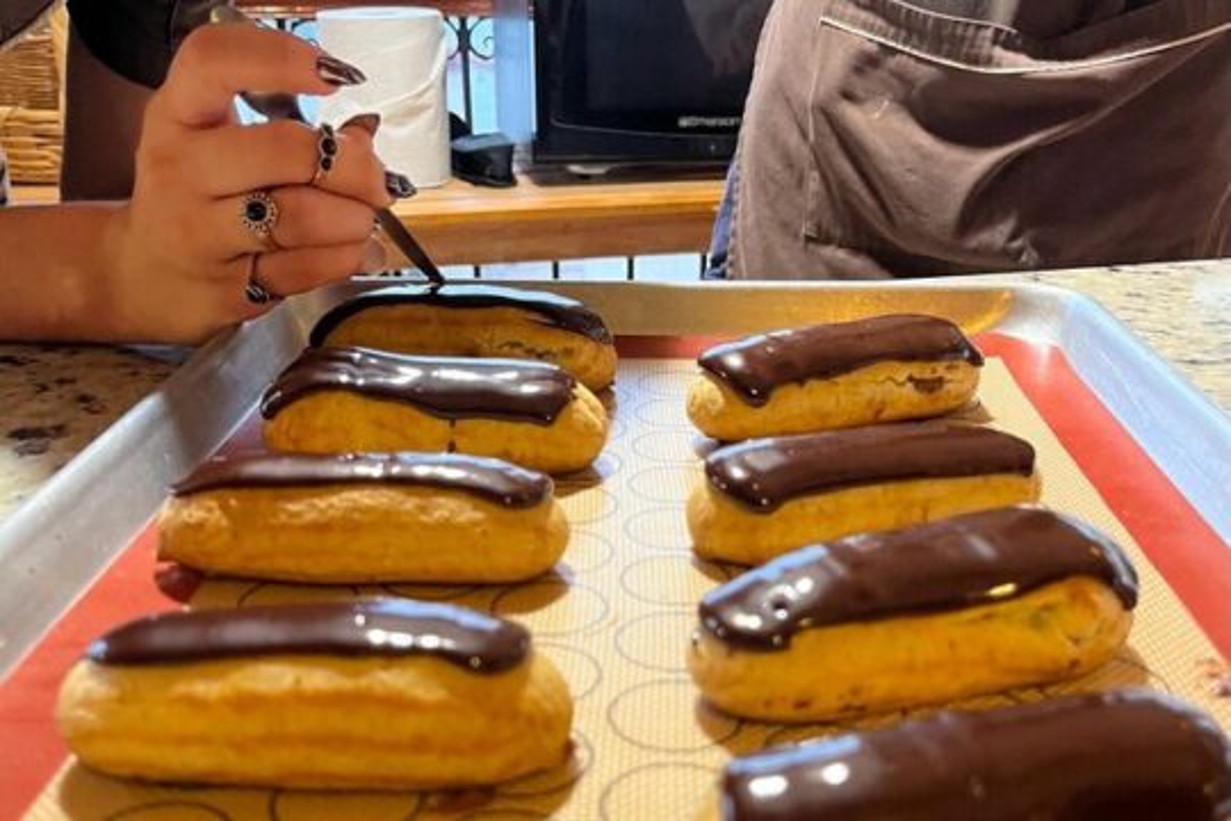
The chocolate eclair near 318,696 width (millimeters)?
45 mm
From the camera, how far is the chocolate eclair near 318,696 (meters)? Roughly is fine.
0.50 m
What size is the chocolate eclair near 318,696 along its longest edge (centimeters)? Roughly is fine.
12 cm
